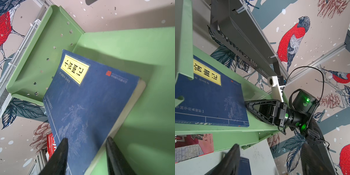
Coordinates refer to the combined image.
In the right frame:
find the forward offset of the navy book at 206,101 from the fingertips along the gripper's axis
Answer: around 9.6 centimeters
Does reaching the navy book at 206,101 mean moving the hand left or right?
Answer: left
